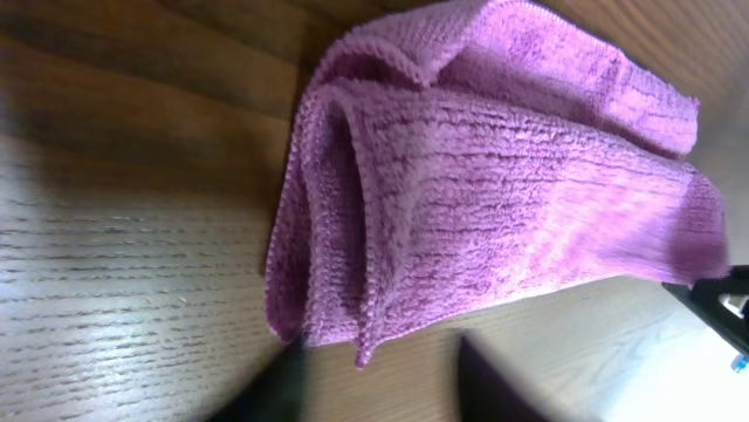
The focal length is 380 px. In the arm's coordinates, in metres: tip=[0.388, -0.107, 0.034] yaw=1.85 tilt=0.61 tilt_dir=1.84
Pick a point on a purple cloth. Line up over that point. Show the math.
Purple cloth: pixel (493, 186)
Where the gripper would land: (357, 327)
Gap right in the image ≈ 0.056 m
Gap up in the image ≈ 0.025 m
Image right, in the arm's axes = (cos(yaw), sin(yaw)) = (cos(1.85), sin(1.85)) = (-0.276, 0.961)
Image up, in the arm's axes = (-sin(yaw), cos(yaw)) = (-0.961, -0.276)
Move = gap right · image right + gap up · image up = 0.056 · (-0.276, 0.961) + 0.025 · (-0.961, -0.276) = (-0.039, 0.047) m
Target = tip + move = (0.388, -0.107) + (-0.039, 0.047) = (0.349, -0.060) m
Length of the move = √((-0.039)² + 0.047²) = 0.061 m
Already lined up (within 0.02 m)? 0.061 ≥ 0.02, so no
